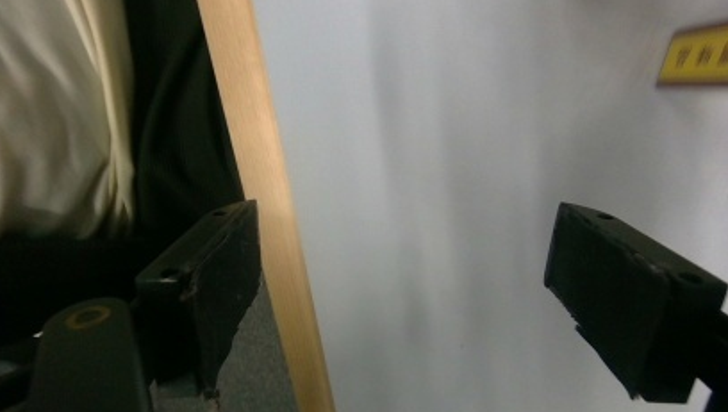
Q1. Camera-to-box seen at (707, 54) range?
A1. The box seen at (707, 54) appears at a camera distance of 0.137 metres.

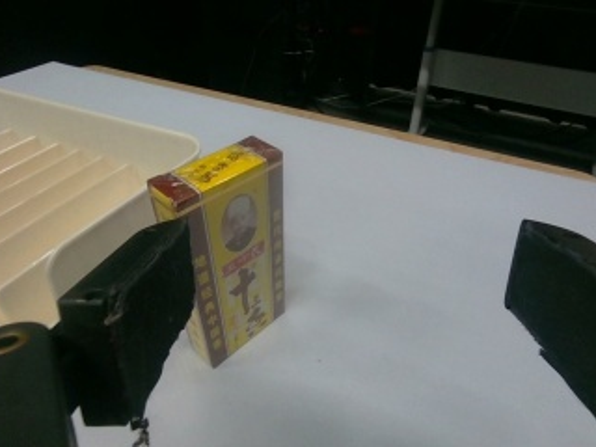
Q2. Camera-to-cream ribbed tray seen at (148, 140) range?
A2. The cream ribbed tray seen at (148, 140) appears at a camera distance of 0.281 metres.

